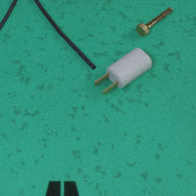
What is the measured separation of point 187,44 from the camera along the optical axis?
36.1 cm

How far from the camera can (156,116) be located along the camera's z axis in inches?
12.70

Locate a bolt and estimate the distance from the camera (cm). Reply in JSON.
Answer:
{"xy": [145, 28], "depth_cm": 35.6}

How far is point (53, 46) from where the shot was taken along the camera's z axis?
14.33 inches

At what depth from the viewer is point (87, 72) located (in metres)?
0.347

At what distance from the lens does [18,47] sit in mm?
364

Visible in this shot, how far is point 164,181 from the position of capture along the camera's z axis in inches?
11.58

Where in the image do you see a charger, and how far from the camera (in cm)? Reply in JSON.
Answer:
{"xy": [126, 69], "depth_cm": 32.5}
